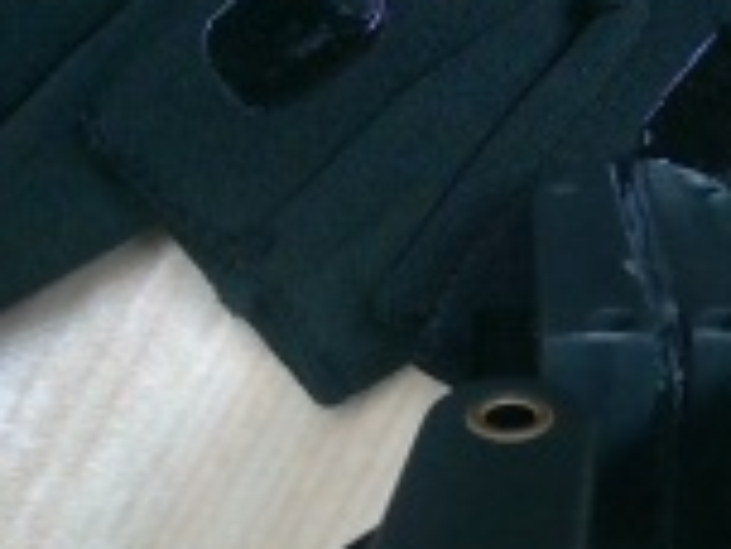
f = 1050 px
The distance between the lens and the spot at pixel (132, 276) is 11 cm.
The Euclidean distance from the spot at pixel (132, 276) to the spot at pixel (103, 69) measures 2 cm.
From the viewpoint of this photo, the spot at pixel (103, 69) is 11 cm away.
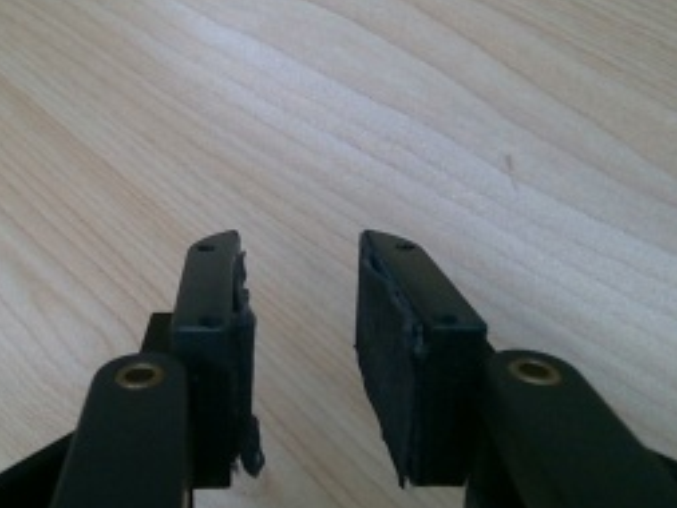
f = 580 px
The distance between the lens and the spot at pixel (143, 121) is 16 cm.
The Euclidean distance from the spot at pixel (672, 402) to the spot at pixel (103, 6) measures 19 cm.
From the viewpoint of this photo, the spot at pixel (103, 6) is 17 cm away.
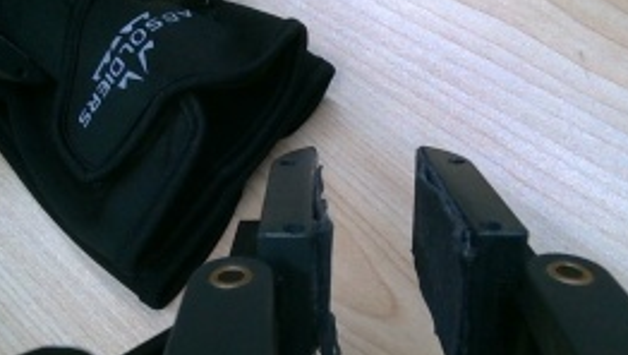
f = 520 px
The distance between the lens and the spot at pixel (502, 293) is 7 cm.
The Euclidean distance from the spot at pixel (502, 293) to the spot at pixel (602, 152) measures 11 cm.
From the viewpoint of this photo, the spot at pixel (195, 63) is 15 cm away.
